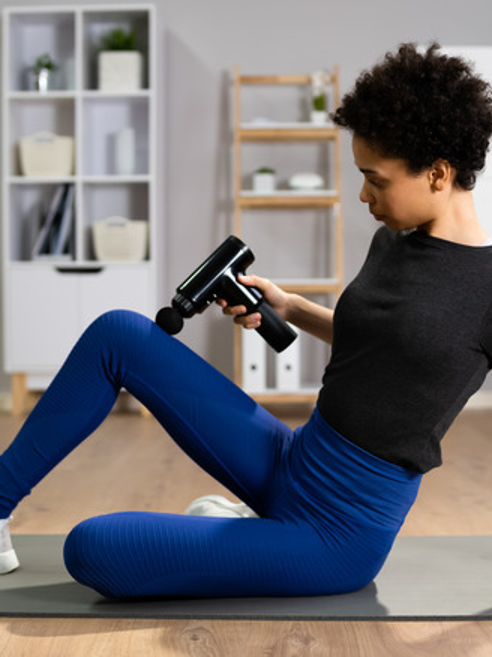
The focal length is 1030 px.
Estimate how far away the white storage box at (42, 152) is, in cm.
435.9
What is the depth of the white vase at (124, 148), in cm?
441.0
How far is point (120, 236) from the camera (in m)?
4.328
